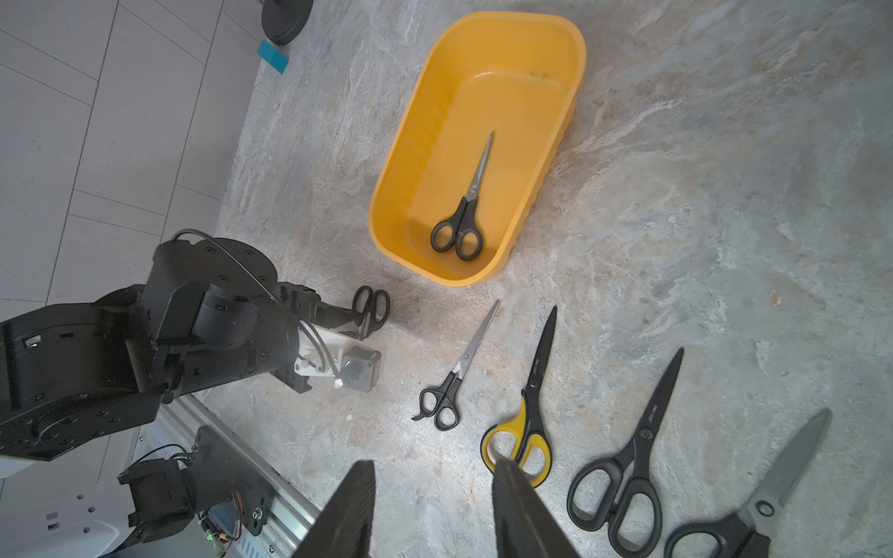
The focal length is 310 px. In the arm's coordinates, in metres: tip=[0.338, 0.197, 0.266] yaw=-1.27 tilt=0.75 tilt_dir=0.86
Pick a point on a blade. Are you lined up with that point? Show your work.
Blade: pixel (466, 357)
Going straight down, the gripper lands at: (543, 385)
Offset right in the picture ≈ -0.083 m
Offset up in the picture ≈ 0.025 m
Picture right, in the arm's axes = (cos(yaw), sin(yaw)) = (cos(-1.27), sin(-1.27)) = (0.296, -0.955)
Picture up, in the arm's axes = (-sin(yaw), cos(yaw)) = (0.955, 0.296)
Move = offset right * picture right + offset up * picture up = -0.083 * (0.296, -0.955) + 0.025 * (0.955, 0.296) = (-0.001, 0.087) m
New position = tip + move = (0.338, 0.197) + (-0.001, 0.087) = (0.337, 0.284) m
Distance to move = sqrt((-0.001)^2 + 0.087^2) = 0.087 m
Lined up (within 0.02 m)? 0.087 >= 0.02, so no
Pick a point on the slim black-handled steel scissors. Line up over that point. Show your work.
Slim black-handled steel scissors: pixel (634, 454)
Going straight down, the gripper lands at: (543, 385)
Offset right in the picture ≈ 0.075 m
Offset up in the picture ≈ -0.051 m
Picture right, in the arm's axes = (cos(yaw), sin(yaw)) = (cos(-1.27), sin(-1.27)) = (0.296, -0.955)
Picture up, in the arm's axes = (-sin(yaw), cos(yaw)) = (0.955, 0.296)
Move = offset right * picture right + offset up * picture up = 0.075 * (0.296, -0.955) + (-0.051) * (0.955, 0.296) = (-0.027, -0.087) m
New position = tip + move = (0.338, 0.197) + (-0.027, -0.087) = (0.311, 0.110) m
Distance to move = sqrt((-0.027)^2 + (-0.087)^2) = 0.091 m
Lined up before moving (within 0.02 m)? 0.091 >= 0.02, so no
